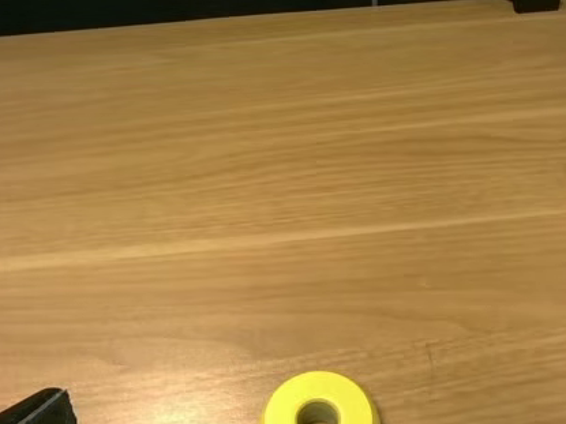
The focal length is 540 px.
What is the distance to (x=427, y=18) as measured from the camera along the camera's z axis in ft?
1.786

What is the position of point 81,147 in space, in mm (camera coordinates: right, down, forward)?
(-148, -47, 407)

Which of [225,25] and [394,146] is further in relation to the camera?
[225,25]

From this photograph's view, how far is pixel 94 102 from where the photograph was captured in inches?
18.07

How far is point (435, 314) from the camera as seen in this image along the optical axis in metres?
0.259

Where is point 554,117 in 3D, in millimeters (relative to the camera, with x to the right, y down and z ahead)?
(201, -70, 385)

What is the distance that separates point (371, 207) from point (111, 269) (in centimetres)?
15.6

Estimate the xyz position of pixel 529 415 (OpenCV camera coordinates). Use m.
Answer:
(0.104, 0.086, 0.213)

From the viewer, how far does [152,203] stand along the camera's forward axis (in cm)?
34.9

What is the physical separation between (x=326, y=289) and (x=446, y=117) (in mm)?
191

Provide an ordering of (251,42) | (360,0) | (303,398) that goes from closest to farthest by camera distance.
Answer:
(303,398)
(251,42)
(360,0)

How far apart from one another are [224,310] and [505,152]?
220mm

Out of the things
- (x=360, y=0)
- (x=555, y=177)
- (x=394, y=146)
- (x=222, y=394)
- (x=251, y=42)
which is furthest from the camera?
(x=360, y=0)

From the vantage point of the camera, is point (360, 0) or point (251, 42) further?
point (360, 0)

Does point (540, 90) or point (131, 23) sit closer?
point (540, 90)

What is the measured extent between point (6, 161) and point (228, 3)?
12.60 inches

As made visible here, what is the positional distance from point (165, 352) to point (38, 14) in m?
0.509

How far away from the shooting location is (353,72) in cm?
46.4

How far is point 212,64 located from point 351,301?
30.6cm

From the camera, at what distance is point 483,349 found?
0.241 m

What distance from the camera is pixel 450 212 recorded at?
316mm

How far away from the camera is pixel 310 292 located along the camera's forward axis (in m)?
0.278

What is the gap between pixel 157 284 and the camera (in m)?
0.293
